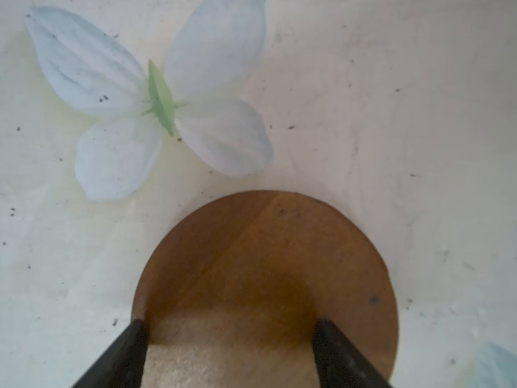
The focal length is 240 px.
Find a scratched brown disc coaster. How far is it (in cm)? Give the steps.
Pixel: (266, 264)
Edges: (135, 294), (393, 294)
Span in the image = 393 - 135 = 258 px
Real span: about 10.3 cm
Distance from the camera = focal length * real span / span in the image = 240 * 10.3 / 258 = 9.6 cm
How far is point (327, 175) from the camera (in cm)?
10.6
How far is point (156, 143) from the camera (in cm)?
10.7
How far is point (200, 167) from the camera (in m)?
0.11
